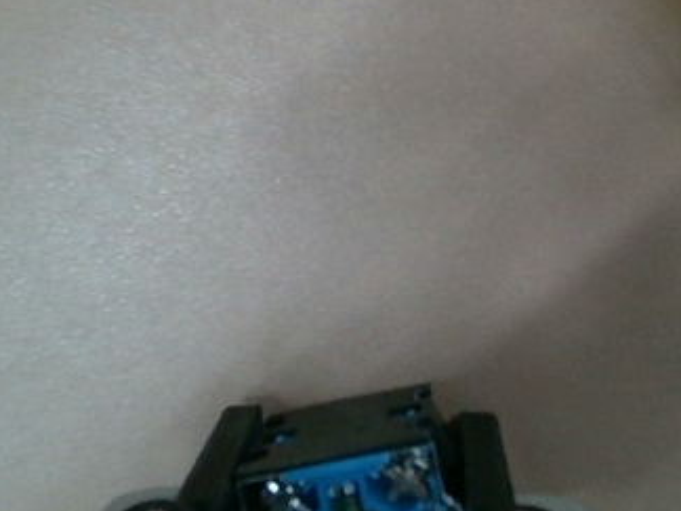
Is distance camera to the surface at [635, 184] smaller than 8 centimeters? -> Nope.
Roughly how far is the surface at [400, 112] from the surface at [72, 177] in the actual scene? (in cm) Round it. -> 7 centimeters.
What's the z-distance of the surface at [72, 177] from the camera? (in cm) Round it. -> 16 centimeters.
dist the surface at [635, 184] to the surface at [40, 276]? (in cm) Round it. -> 12 centimeters.
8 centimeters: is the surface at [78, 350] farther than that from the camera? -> Yep.
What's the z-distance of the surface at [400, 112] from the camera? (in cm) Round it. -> 15 centimeters.
